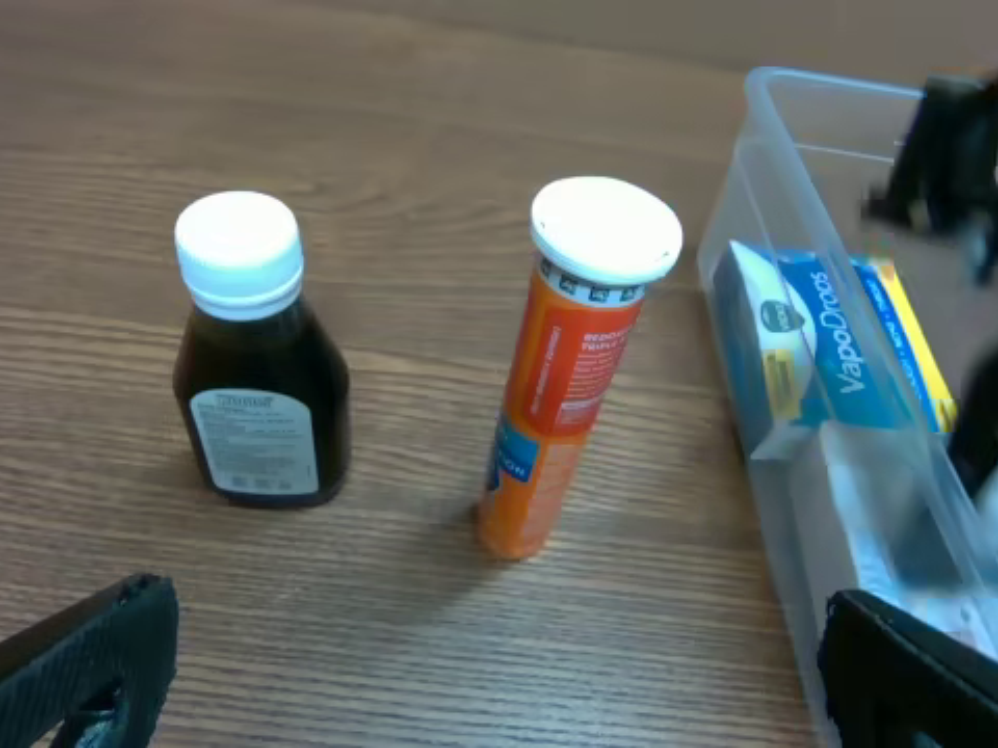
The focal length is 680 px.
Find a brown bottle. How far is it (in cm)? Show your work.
Position in the image: (263, 385)
Opposite edges: (180, 352), (338, 347)
Apparent size = √((338 - 180)² + (352 - 347)²) = 158 px
Real size ≈ 4.4 cm
Distance = focal length × real size / apparent size = 680 × 4.4 / 158 = 18.9 cm
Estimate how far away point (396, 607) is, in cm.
22.1
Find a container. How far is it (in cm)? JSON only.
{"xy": [807, 88], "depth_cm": 31.0}
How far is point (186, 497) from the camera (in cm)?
23.6
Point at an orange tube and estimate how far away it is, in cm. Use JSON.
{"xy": [556, 395], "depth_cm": 17.3}
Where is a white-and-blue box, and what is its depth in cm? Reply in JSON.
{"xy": [807, 356], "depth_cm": 26.4}
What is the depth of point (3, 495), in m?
0.23
